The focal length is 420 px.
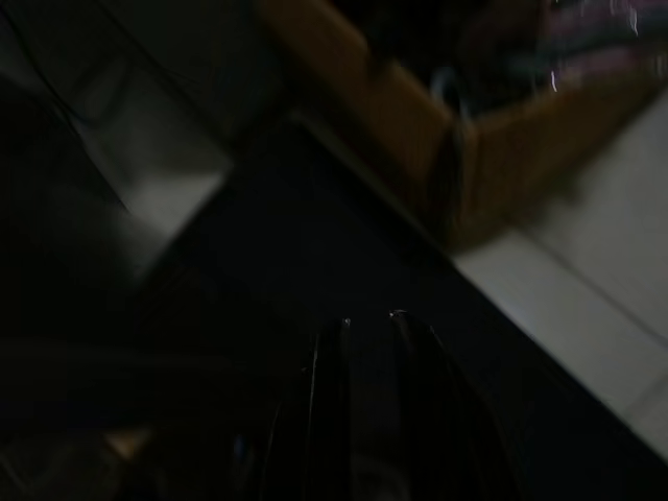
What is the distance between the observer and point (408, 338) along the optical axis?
0.089 metres

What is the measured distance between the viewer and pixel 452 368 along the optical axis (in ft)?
0.268
